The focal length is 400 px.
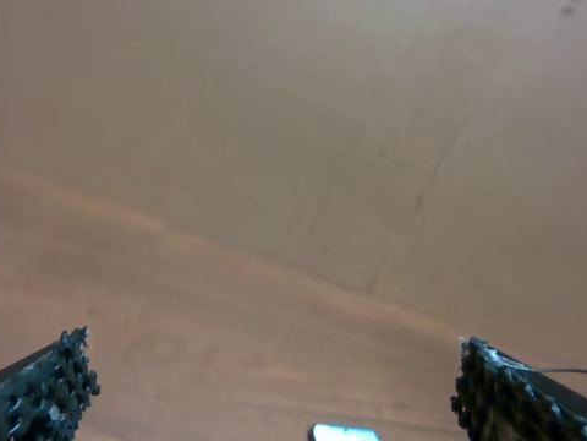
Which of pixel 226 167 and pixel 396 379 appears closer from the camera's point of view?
pixel 396 379

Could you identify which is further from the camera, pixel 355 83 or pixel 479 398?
pixel 355 83

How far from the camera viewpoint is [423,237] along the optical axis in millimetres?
692

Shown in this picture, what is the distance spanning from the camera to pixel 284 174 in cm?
62.8

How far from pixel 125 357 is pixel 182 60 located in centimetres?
40.4

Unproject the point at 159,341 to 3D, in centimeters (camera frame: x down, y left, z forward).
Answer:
(12.1, 13.4, 39.3)

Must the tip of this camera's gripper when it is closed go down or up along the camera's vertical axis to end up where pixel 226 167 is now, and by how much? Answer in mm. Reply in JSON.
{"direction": "up", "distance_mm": 116}

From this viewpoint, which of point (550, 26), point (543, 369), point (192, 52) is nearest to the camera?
point (192, 52)

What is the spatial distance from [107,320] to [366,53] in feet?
1.602

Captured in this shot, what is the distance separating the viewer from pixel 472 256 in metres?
0.714

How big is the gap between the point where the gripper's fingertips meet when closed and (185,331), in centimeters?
35.6

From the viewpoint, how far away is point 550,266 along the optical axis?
73.7cm

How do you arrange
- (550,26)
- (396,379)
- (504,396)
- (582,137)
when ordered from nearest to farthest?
(504,396) < (396,379) < (550,26) < (582,137)

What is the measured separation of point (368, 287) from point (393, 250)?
0.080 m

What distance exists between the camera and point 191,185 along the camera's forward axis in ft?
2.027

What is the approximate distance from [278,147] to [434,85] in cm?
25.4

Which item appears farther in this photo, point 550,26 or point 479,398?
point 550,26

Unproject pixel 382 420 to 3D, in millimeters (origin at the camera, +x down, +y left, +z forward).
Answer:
(216, -96, 431)

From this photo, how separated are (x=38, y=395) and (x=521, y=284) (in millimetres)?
823

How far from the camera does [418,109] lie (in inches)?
24.26

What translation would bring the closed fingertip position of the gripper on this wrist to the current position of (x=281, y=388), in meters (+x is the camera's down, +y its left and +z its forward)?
(0.139, 0.008, 0.313)

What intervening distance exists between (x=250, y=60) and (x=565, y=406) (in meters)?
0.572

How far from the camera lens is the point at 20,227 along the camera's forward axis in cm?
45.5

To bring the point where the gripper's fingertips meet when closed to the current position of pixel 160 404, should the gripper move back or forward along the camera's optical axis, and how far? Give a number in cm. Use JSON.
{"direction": "forward", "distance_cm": 23.3}

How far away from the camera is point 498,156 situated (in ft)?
2.147

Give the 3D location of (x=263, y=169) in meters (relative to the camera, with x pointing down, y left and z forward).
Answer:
(-0.080, 0.047, 0.622)

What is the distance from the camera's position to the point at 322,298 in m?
0.623
